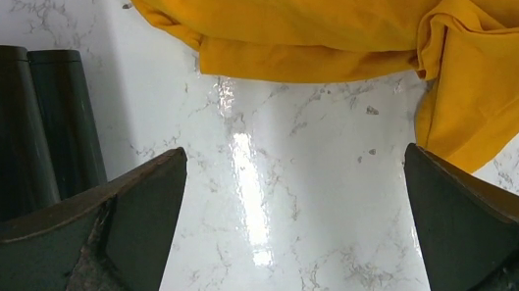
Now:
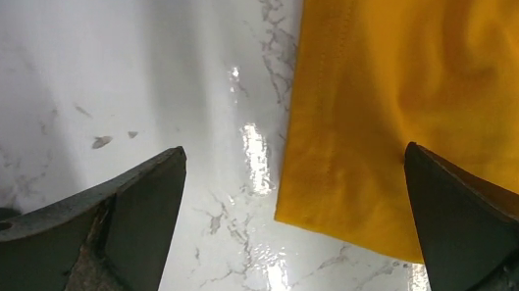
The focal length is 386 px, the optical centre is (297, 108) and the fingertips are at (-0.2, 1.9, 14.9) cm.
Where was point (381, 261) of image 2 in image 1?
[311, 88]
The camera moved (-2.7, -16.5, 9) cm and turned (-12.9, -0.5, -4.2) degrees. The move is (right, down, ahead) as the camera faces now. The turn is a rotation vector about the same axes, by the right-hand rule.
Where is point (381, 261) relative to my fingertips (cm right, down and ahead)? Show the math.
Match in image 1: (311, 88)
Lens distortion: small
Without the rotation = (311, 88) rotated by (12.9, 0.5, 4.2) degrees = (320, 0)
Disparity in y = 0 − 261 = -261 px
Pixels from centre = 0 − 108 = -108 px
Depth = (focal length × move down − pixels from centre × move ahead) / disparity = (386 × (-16.5) − (-108) × 9) / (-261) = (-6369 − (-972)) / (-261) = -5397 / (-261) = 20.7 cm
Right of the camera = (x − centre x) × depth / focal length = (381 − 297) × 20.7 / 386 = 4.5 cm
Down from the camera = (y − centre y) × depth / focal length = (261 − 108) × 20.7 / 386 = 8.2 cm
Offset = (right, down, depth) − fingertips = (4.5, 8.2, 20.7) − (-0.2, 1.9, 14.9) = (4.7, 6.3, 5.8) cm
Would closing now pinch that exact spot? no
